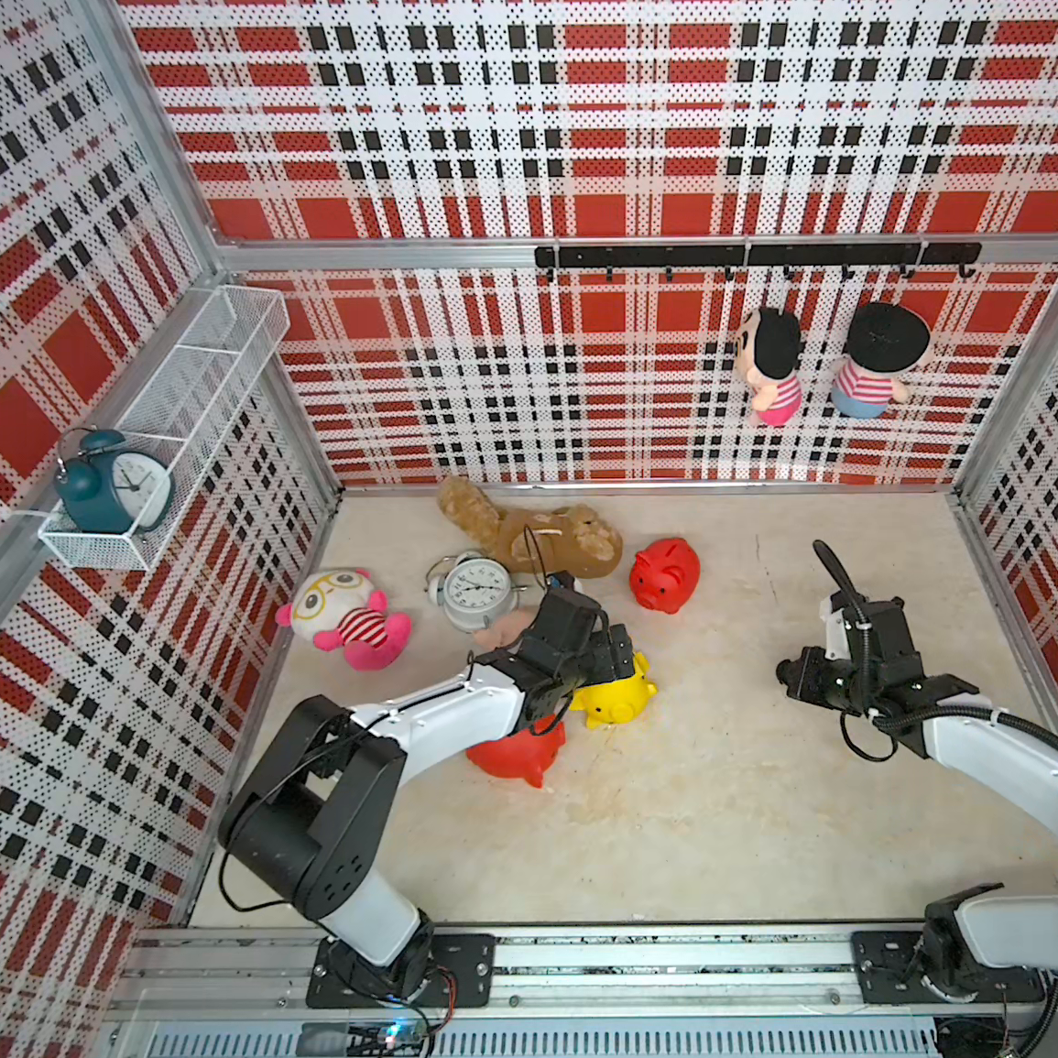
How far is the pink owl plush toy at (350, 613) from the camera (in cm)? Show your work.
Real size ≈ 13.8 cm
Edge pixels: (328, 651), (373, 575)
Size in pixels = √((373 − 328)² + (651 − 575)²) = 88 px
Focal length ≈ 670 px
Distance = focal length × real size / size in pixels = 670 × 13.8 / 88 = 105.1 cm
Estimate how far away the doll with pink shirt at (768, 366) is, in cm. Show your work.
Real size ≈ 16.9 cm
Edge pixels: (766, 308), (771, 425)
Size in pixels = √((771 − 766)² + (425 − 308)²) = 117 px
Distance = focal length × real size / size in pixels = 670 × 16.9 / 117 = 96.8 cm
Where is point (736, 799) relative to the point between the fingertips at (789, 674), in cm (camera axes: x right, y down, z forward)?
-7.8, 15.7, -3.3
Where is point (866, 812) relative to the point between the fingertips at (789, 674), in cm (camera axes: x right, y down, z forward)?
8.8, 16.9, -4.6
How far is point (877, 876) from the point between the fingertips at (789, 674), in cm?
26.2
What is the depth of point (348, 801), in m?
0.455
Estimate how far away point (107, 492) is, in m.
0.622
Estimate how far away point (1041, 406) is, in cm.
107.8
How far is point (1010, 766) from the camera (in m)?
0.537
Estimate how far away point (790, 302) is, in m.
0.999
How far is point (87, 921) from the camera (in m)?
0.707
